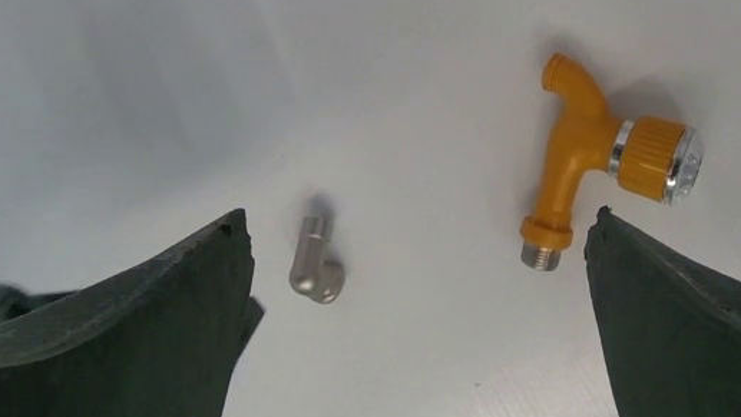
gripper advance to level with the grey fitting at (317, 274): 9.4 cm
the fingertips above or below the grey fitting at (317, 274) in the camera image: Above
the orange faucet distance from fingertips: 16.8 cm
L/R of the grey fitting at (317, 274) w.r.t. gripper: Left
